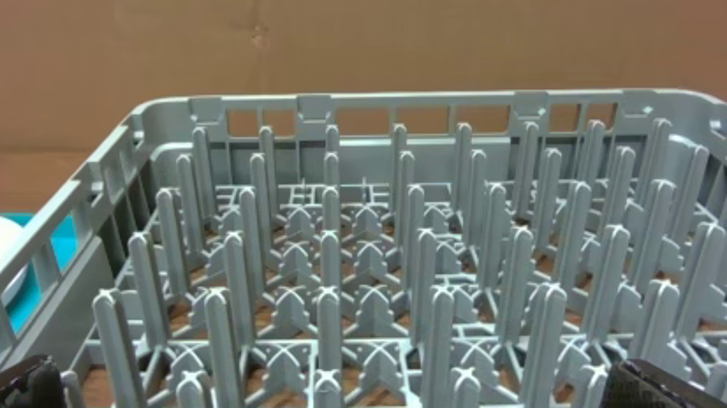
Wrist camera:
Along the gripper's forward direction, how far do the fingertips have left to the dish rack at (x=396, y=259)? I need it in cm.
29.3 centimetres.
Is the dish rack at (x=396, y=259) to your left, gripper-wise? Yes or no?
No.
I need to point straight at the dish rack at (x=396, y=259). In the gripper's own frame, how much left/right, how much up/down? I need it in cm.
Right 4.4 centimetres; down 16.1 centimetres.
